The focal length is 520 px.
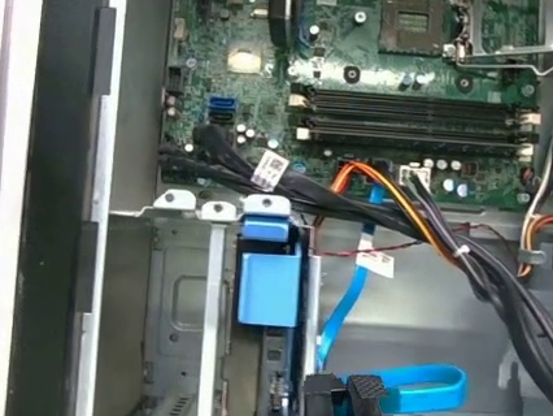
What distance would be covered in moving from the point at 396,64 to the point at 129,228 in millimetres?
197

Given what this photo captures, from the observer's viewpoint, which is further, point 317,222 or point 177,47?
point 177,47

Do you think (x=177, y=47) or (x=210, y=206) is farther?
(x=177, y=47)

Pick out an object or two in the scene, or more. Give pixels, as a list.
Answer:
- blue cable (431, 398)

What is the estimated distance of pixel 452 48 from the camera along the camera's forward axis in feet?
1.087

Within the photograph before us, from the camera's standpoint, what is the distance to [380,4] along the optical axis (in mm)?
335

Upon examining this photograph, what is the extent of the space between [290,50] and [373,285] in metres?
0.166

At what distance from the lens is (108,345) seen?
10.32 inches

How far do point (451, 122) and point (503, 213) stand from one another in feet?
0.236

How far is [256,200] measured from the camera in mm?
192

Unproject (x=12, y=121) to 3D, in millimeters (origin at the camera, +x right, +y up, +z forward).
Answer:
(-179, 59, 359)

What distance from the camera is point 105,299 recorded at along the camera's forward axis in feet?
0.854

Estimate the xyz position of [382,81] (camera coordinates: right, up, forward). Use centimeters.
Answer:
(7.0, 8.3, 33.4)

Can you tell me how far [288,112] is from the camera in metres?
0.334

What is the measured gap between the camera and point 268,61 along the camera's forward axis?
33.5 centimetres

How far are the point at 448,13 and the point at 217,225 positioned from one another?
23.7cm

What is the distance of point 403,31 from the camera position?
33.3 cm

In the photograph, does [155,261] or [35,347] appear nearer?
[35,347]
